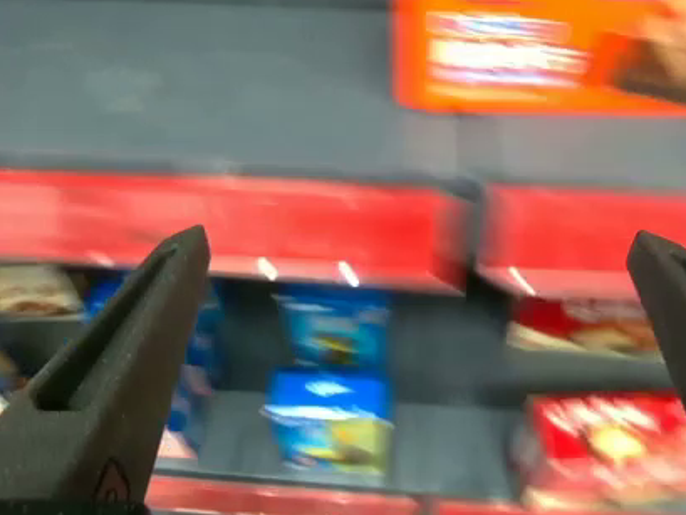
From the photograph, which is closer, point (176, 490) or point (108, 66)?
point (108, 66)

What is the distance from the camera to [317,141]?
0.776 ft

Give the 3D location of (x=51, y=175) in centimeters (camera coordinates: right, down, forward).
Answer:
(-12.8, -3.6, 25.1)

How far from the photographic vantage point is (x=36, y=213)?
25.6 centimetres

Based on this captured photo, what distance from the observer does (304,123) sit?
0.245m

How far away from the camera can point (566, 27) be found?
0.208 metres

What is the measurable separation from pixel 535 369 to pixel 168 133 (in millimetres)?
451

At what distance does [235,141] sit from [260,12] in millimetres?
118

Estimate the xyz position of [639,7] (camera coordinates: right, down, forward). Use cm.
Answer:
(11.2, -9.5, 19.9)

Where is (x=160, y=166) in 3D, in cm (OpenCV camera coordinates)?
(-7.7, -3.9, 24.0)

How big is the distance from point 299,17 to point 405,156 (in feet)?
0.448

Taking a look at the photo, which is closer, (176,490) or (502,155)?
(502,155)

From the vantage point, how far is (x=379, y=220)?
22.6 cm

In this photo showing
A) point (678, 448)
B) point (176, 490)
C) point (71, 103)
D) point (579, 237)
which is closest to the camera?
point (579, 237)

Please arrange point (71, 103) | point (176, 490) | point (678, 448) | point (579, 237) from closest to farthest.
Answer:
point (579, 237), point (71, 103), point (678, 448), point (176, 490)

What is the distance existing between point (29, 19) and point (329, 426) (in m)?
0.349

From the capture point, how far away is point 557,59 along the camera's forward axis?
0.218 metres

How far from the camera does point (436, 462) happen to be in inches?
20.28

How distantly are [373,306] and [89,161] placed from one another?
11.86 inches

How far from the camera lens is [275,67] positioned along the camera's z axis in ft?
0.914

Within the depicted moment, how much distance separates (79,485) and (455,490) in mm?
487

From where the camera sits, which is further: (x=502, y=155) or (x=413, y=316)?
(x=413, y=316)

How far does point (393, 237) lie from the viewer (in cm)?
22.8
